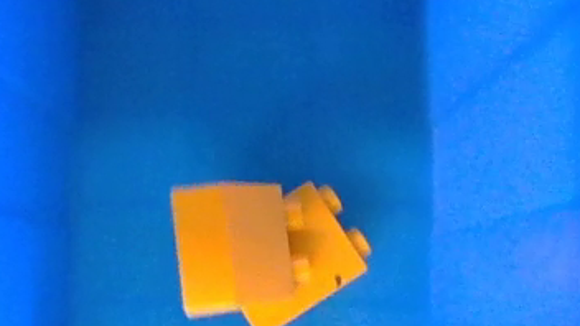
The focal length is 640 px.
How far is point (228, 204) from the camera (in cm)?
16.1
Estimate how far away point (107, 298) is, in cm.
22.4
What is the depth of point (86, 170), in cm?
22.8
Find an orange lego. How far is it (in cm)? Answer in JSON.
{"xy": [229, 224], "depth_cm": 16.1}
